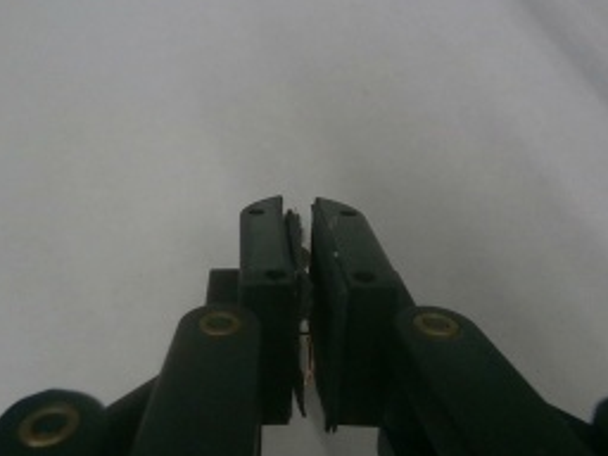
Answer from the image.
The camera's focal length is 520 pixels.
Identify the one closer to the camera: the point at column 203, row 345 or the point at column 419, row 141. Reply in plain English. It looks like the point at column 203, row 345 is nearer.
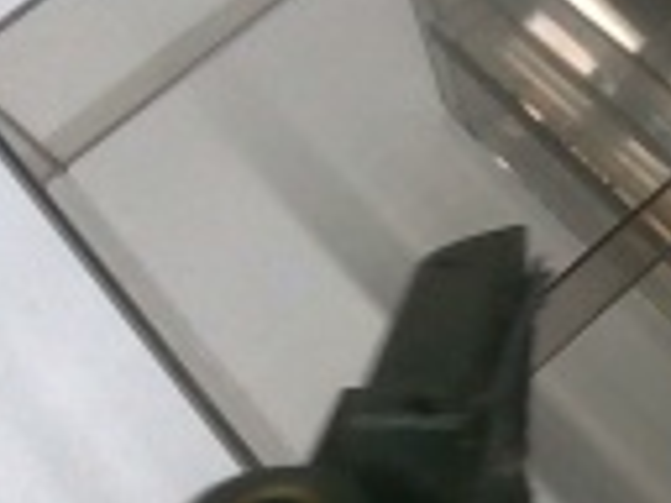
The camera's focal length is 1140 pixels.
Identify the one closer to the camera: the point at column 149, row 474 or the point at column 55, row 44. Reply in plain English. It looks like the point at column 55, row 44 is nearer.
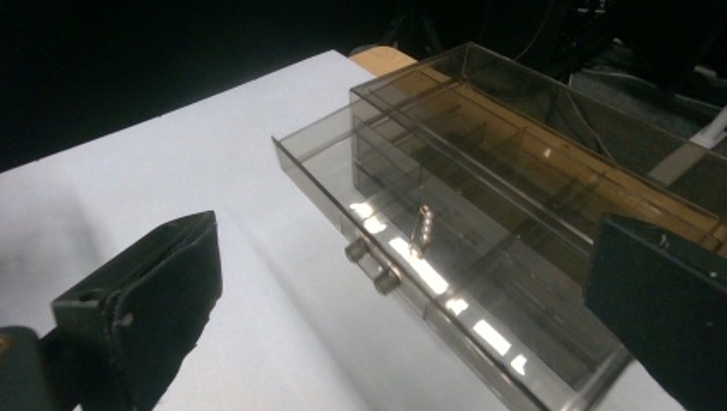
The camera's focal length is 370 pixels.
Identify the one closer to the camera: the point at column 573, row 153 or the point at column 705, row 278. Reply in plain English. It looks like the point at column 705, row 278 is nearer.
